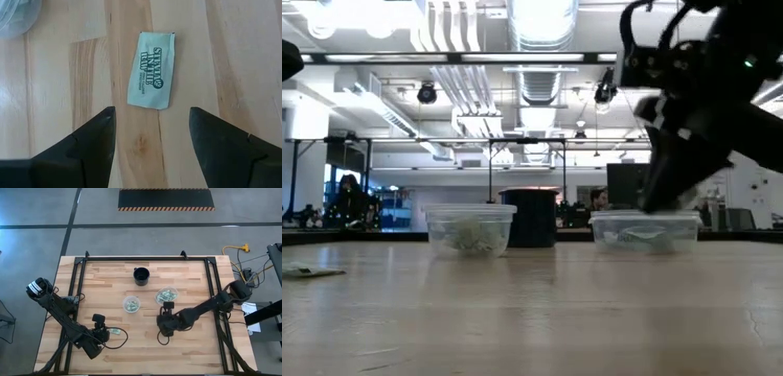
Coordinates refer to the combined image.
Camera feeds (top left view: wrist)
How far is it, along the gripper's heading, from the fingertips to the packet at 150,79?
6.7 cm
